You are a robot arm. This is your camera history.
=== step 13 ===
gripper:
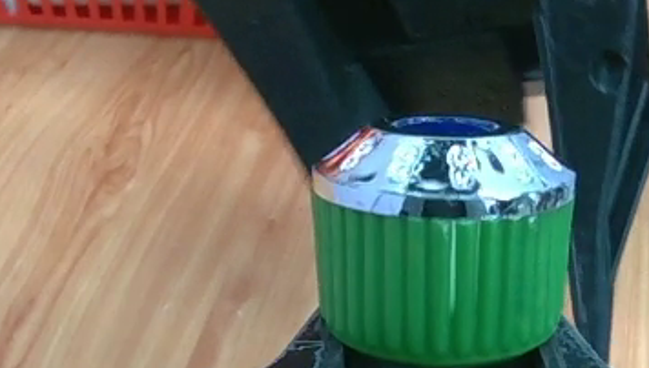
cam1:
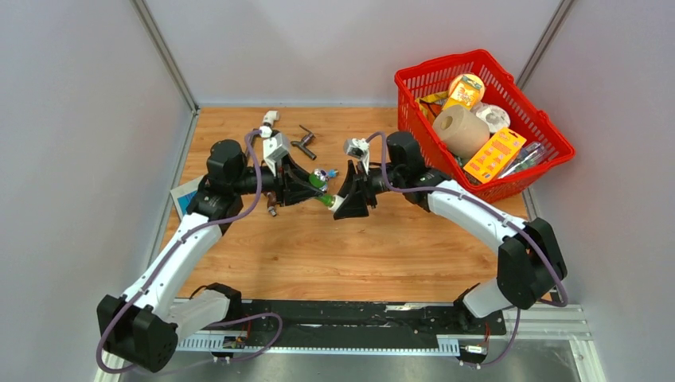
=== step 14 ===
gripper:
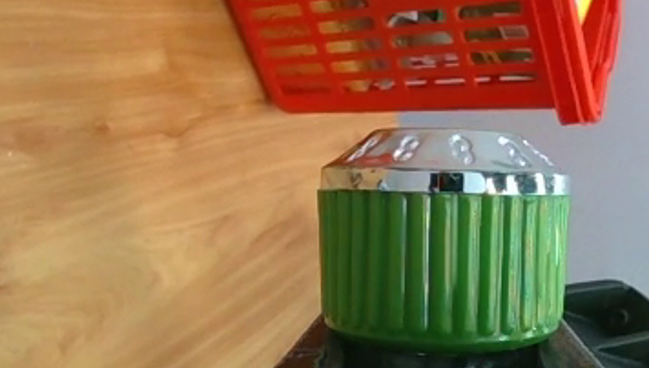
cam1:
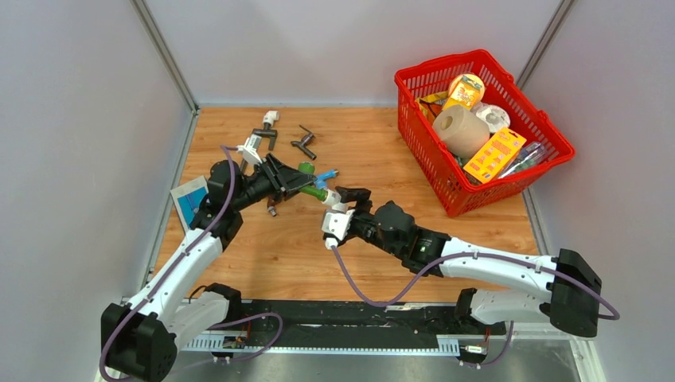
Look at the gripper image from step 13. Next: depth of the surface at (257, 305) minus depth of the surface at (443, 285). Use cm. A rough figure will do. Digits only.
36

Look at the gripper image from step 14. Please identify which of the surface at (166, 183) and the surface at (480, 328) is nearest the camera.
surface at (480, 328)

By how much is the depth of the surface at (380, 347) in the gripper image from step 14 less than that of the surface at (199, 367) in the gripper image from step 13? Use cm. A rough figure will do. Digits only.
33

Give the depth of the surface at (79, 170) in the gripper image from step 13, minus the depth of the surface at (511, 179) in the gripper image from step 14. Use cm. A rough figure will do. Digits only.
41

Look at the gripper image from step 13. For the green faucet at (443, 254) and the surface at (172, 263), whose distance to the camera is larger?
surface at (172, 263)

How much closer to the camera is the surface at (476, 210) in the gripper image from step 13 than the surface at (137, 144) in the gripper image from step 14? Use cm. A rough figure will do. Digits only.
37

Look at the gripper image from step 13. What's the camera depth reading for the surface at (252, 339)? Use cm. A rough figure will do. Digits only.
46

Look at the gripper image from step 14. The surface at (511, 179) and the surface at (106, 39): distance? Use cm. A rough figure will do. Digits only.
40

